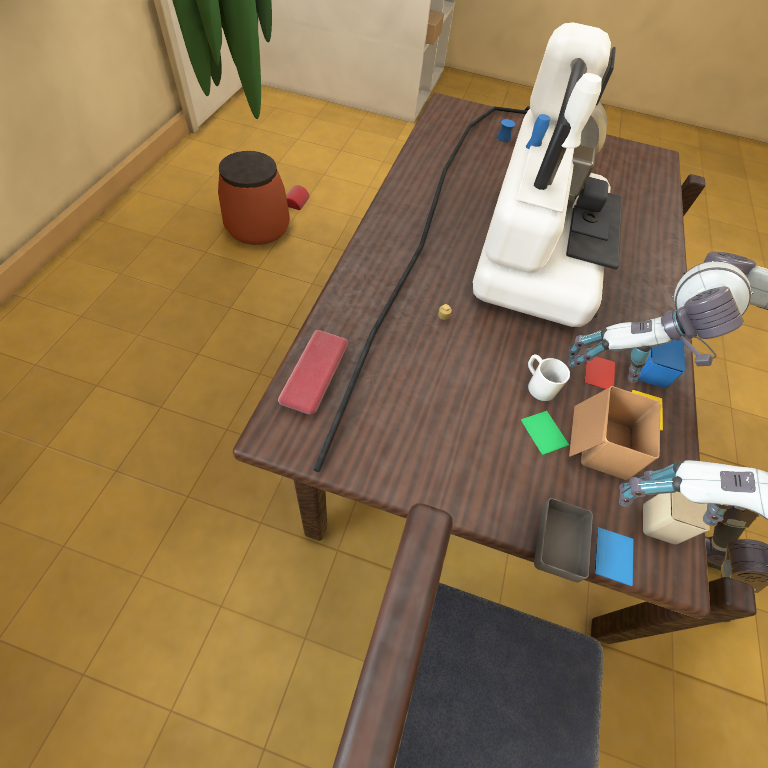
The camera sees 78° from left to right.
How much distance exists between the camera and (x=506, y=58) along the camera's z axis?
373.1 cm

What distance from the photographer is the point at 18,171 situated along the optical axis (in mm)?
2139

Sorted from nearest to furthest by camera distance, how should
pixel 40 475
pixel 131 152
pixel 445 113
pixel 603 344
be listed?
pixel 603 344 → pixel 40 475 → pixel 445 113 → pixel 131 152

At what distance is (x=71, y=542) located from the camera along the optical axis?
1651 millimetres

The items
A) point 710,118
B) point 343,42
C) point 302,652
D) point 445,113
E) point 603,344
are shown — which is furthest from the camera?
point 710,118

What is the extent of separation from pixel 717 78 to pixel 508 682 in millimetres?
4288

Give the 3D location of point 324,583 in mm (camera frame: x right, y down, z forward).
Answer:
(-207, 694, 1645)

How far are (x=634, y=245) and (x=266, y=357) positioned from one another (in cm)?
153.6

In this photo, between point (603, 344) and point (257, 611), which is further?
point (257, 611)

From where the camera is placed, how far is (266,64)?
3.375 meters

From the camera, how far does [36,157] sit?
2.200 meters

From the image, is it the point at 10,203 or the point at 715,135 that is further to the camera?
the point at 715,135

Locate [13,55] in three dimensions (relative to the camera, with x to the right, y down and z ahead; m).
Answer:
(-1.543, -1.368, 1.970)

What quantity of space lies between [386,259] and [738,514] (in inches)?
53.43

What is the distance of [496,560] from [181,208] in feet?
8.020

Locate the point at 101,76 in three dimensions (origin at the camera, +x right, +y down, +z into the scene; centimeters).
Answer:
(-143.4, -156.1, 240.2)

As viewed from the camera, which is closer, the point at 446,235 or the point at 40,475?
the point at 446,235

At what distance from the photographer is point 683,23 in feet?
10.661

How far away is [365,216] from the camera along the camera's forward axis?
1.607 meters

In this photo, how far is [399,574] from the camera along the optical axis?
0.759 metres

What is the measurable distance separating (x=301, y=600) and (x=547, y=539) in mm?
943

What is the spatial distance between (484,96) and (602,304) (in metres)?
2.991

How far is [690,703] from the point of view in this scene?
5.038 feet
